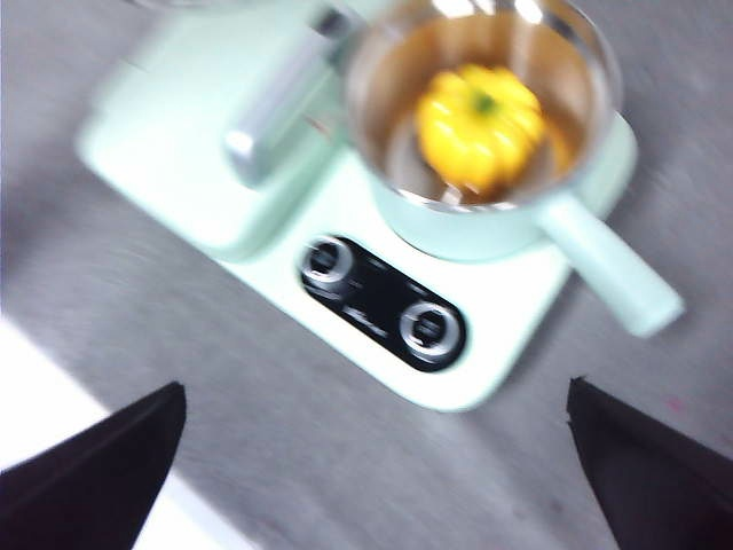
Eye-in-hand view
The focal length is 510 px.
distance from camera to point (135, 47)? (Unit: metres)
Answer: 0.545 m
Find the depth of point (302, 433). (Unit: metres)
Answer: 0.389 m
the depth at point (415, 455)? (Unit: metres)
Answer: 0.372 m
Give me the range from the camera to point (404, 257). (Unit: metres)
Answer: 0.364 m
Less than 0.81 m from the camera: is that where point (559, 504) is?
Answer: yes
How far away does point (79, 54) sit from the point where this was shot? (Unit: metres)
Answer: 0.552 m
